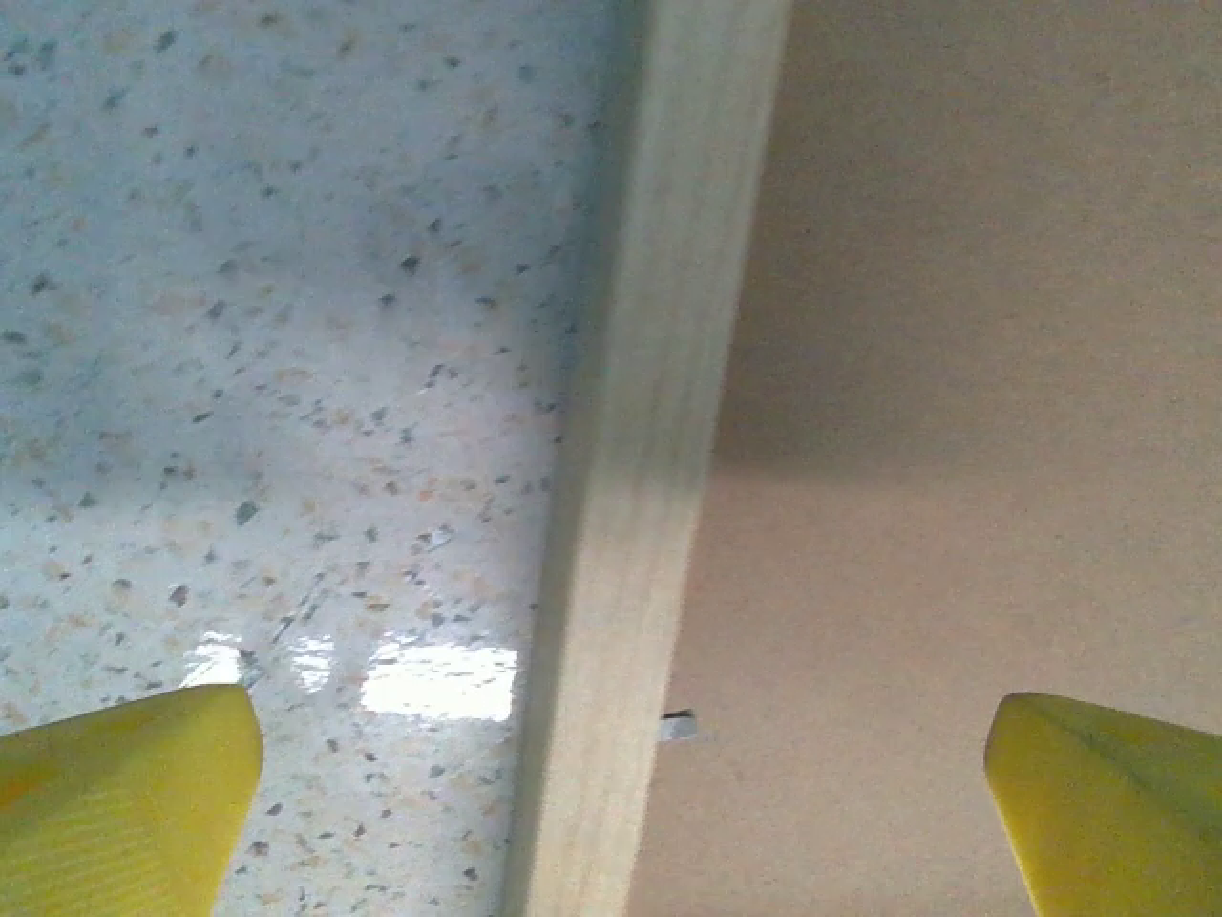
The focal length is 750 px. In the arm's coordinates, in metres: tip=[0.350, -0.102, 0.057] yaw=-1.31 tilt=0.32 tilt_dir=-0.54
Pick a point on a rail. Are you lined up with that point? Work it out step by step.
Rail: pixel (650, 478)
Where the gripper would land: (584, 634)
Gap right in the picture ~ 0.011 m
Gap up in the picture ~ 0.025 m
Picture right, in the arm's axes = (cos(yaw), sin(yaw)) = (cos(-1.31), sin(-1.31)) = (0.258, -0.966)
Picture up, in the arm's axes = (-sin(yaw), cos(yaw)) = (0.966, 0.258)
Move = gap right * picture right + gap up * picture up = 0.011 * (0.258, -0.966) + 0.025 * (0.966, 0.258) = (0.027, -0.004) m
Goal = tip + move = (0.350, -0.102) + (0.027, -0.004) = (0.377, -0.106) m
Distance to move = sqrt(0.027**2 + (-0.004)**2) = 0.027 m
Lined up (within 0.02 m)? 0.027 >= 0.02, so no
